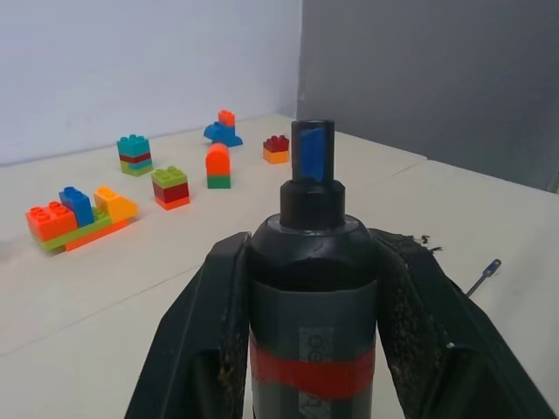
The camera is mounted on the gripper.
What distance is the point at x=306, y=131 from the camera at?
about 3.1 inches
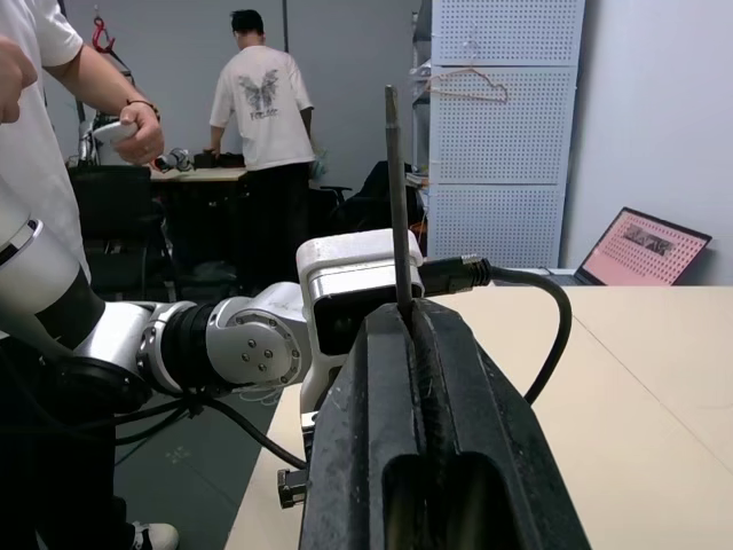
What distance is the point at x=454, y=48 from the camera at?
about 49.1 inches
